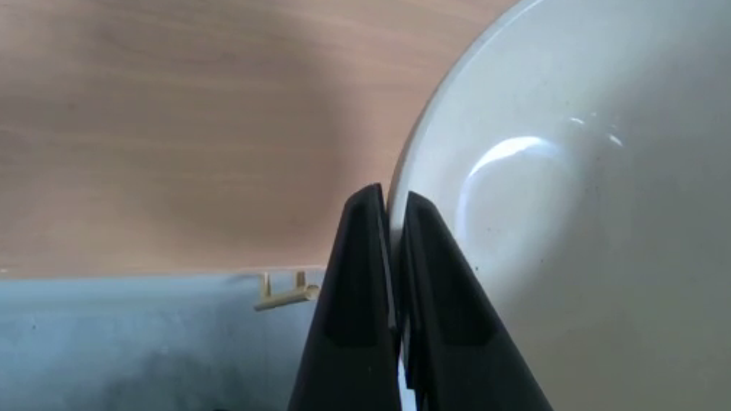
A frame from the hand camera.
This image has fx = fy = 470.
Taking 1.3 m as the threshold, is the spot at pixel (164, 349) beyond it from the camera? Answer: No
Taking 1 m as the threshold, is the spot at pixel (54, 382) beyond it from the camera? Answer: No
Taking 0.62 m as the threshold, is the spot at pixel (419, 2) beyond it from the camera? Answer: No
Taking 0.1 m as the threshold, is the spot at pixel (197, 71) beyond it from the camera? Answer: Yes
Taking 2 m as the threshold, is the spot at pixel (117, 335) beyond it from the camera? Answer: No
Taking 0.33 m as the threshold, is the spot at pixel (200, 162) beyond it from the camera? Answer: No
